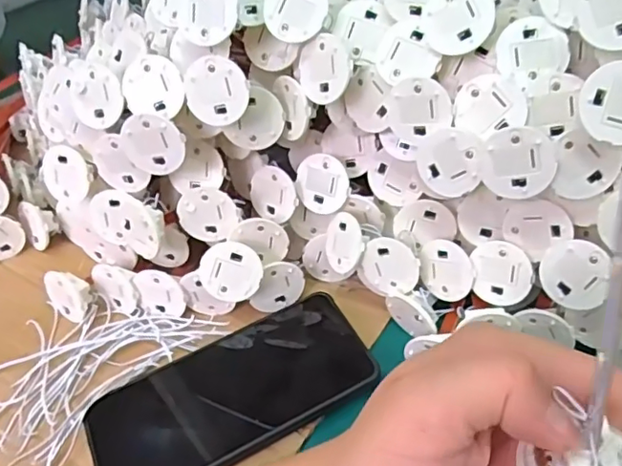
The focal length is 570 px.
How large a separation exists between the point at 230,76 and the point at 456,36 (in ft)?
0.418

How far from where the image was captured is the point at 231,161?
41.4 cm

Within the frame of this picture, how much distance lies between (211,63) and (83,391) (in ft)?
0.703

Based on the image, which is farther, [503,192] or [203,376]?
[203,376]

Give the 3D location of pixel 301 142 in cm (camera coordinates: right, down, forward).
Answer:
(-0.6, -6.3, 40.0)

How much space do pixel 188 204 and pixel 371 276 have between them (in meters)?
0.126

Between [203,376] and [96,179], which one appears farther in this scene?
[203,376]

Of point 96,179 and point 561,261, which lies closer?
point 561,261

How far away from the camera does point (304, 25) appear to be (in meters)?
0.333

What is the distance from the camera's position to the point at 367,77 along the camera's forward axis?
1.109 feet

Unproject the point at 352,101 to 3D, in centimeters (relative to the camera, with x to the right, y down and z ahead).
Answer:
(2.5, -8.1, 35.0)

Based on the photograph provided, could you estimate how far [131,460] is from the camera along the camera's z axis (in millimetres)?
317

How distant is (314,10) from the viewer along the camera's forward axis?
330mm

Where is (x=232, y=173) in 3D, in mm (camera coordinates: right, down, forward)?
(-56, -43, 416)

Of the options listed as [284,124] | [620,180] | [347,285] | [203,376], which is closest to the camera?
[620,180]

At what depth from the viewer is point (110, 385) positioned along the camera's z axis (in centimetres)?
35.8

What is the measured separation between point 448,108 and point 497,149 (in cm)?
3.8

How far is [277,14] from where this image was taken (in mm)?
337

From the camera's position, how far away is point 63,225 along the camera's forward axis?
0.467m

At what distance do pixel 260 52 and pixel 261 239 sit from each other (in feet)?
0.386

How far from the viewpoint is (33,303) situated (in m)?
0.450

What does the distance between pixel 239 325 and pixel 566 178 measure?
0.726 ft

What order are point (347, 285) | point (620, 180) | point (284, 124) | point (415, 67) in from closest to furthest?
point (620, 180) < point (415, 67) < point (284, 124) < point (347, 285)
